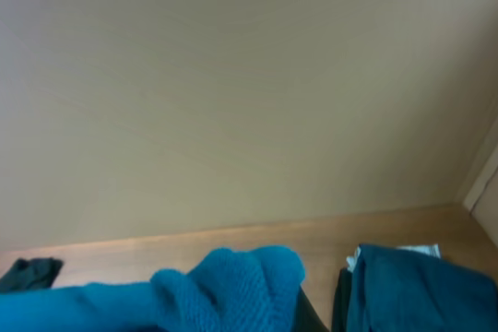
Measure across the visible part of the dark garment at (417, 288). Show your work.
Actual size ≈ 26.3 cm
Endpoints: (351, 288), (496, 288)
Apparent size = 496 - 351 = 145 px
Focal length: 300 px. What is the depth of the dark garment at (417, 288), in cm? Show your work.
Distance from the camera = focal length · actual size / apparent size = 300 · 26.3 / 145 = 54.4 cm
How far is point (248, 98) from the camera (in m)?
0.592
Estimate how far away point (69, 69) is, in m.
0.535
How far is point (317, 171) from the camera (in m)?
0.730
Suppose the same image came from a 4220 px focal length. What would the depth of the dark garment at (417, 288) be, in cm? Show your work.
Distance from the camera = focal length · actual size / apparent size = 4220 · 26.3 / 145 = 765.4 cm
